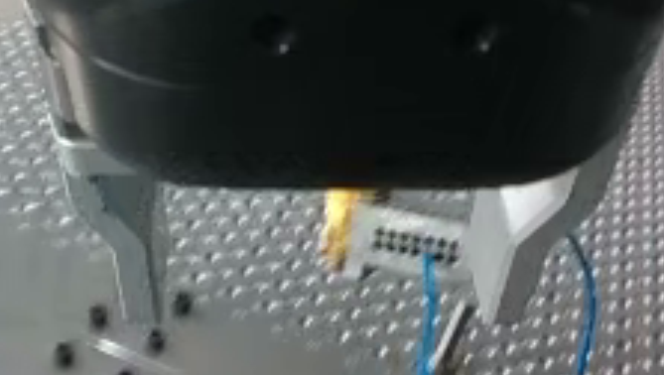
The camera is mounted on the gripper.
Query: please estimate depth for the point at (186, 209)
A rough figure will do.
Result: Around 50 cm.
Query: Compute the depth of the point at (537, 370) in camera coordinates. A rough figure will do.
Result: Around 47 cm.
Query: For the log: distance between the point at (278, 275) and the point at (349, 290)? A rough figure will do.
Result: Around 4 cm.
Query: Can you tell how far the point at (37, 322) is from the camera? A rough figure will do.
Result: Around 40 cm.
